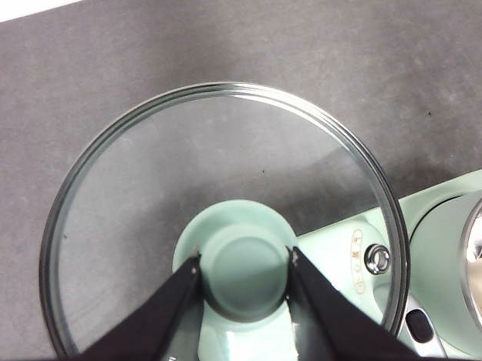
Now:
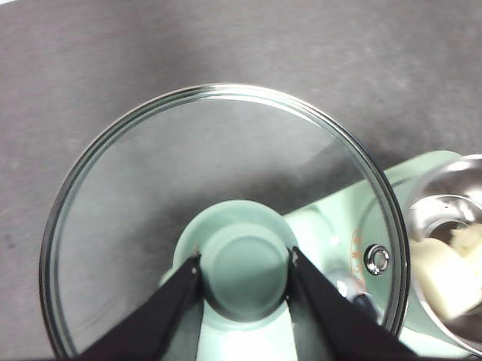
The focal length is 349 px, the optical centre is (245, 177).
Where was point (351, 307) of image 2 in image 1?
on the gripper
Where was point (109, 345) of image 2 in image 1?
on the gripper
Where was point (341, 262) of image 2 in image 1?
hidden
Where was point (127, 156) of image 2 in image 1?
[175, 157]
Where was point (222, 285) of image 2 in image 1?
moved
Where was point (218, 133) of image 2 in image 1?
[264, 139]
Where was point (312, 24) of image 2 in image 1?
[362, 34]
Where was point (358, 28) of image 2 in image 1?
[408, 40]
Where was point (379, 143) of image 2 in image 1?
[426, 156]
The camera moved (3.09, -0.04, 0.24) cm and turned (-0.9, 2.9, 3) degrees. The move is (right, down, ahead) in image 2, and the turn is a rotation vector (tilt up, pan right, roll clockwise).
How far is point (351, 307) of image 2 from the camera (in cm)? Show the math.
Same point in image 1: it moves with the camera, so can't triangulate
Estimated depth ≈ 8.2 cm
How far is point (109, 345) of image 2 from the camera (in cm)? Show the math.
Same point in image 1: it moves with the camera, so can't triangulate
Estimated depth ≈ 7.1 cm
